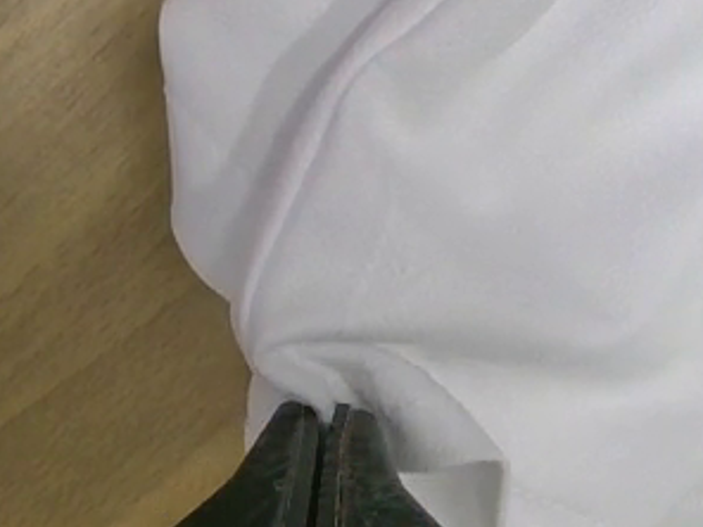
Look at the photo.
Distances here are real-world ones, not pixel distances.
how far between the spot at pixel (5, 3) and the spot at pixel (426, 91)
~2.8 in.
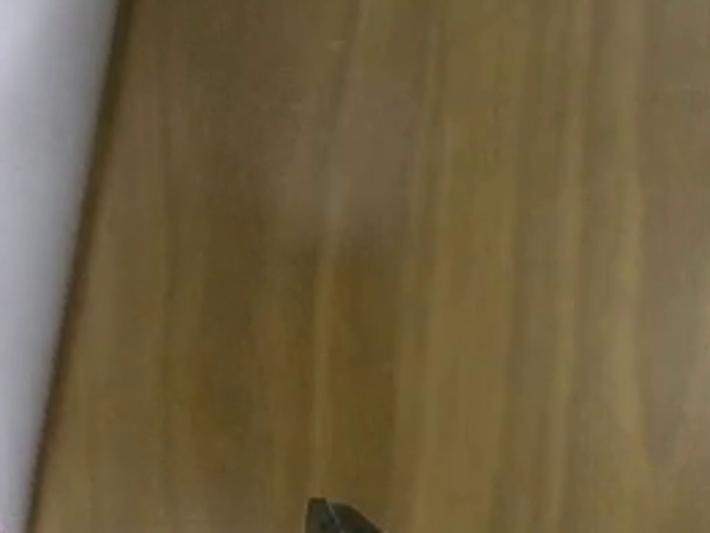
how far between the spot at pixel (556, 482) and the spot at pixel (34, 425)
~3.5 in.
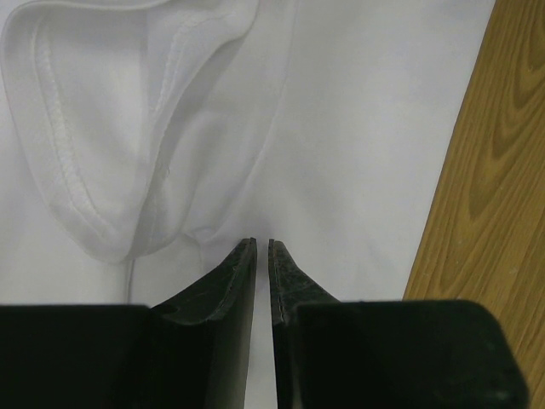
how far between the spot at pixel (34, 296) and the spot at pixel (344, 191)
~6.2 in.
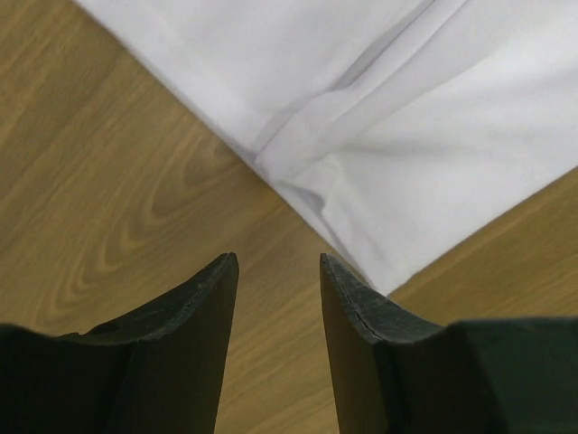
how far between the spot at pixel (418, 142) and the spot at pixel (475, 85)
~1.4 in.
